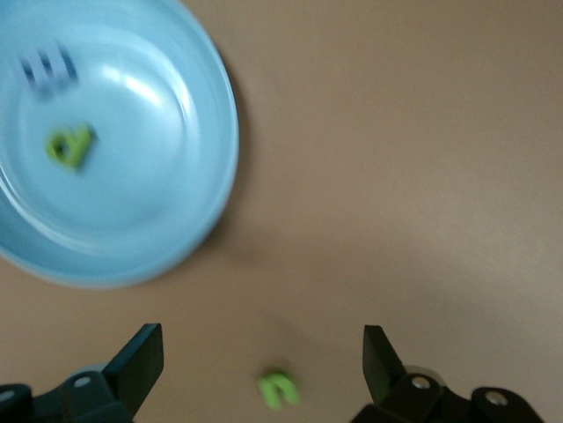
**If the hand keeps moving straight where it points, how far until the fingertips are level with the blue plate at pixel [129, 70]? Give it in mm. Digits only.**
79

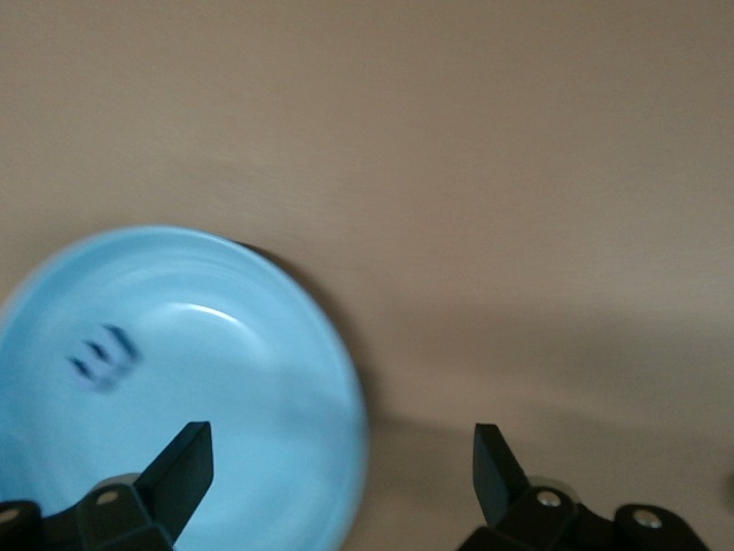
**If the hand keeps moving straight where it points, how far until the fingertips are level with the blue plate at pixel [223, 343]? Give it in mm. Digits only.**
71

